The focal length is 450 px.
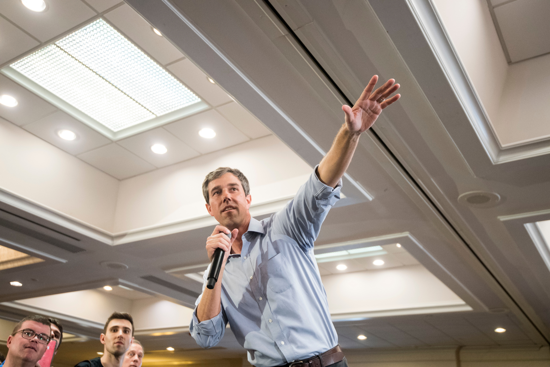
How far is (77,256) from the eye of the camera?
5.90m

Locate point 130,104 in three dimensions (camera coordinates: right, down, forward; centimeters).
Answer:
(-145, -79, 449)

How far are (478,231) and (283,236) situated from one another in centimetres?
362

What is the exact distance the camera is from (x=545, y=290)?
578 cm

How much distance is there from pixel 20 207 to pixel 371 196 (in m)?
3.58

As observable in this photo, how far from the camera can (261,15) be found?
2.44m

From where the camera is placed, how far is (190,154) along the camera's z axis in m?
5.25

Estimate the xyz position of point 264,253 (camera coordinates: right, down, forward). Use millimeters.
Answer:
(-35, 238, 1517)

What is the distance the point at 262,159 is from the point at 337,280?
4153 millimetres

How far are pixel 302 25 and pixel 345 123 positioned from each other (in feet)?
4.13

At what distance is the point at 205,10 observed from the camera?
95.8 inches

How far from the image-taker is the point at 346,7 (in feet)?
7.95

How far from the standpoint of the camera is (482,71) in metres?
3.29

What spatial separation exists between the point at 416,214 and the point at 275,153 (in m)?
1.57

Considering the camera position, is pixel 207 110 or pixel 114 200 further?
pixel 114 200

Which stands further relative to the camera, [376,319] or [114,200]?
[376,319]

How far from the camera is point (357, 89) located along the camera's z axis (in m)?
2.96

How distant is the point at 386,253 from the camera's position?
7.17m

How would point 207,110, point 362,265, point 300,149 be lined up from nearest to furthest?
point 300,149, point 207,110, point 362,265

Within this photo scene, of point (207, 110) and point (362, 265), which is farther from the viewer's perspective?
point (362, 265)

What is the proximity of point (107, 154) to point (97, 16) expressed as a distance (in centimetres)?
214

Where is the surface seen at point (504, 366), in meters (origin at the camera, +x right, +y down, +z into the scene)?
(4.70, 3.76, 9.20)

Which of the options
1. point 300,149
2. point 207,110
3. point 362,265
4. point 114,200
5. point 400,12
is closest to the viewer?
point 400,12
